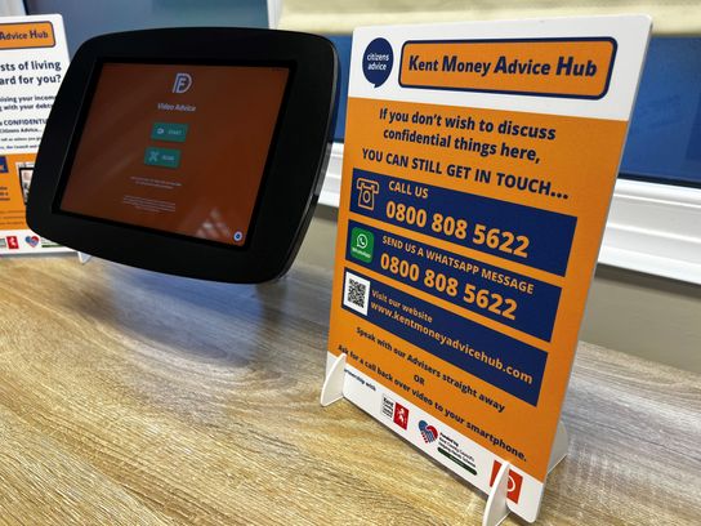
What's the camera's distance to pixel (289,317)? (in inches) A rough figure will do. 28 in
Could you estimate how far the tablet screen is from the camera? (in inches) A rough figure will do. 25 in
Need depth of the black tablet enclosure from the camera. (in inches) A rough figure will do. 24 in
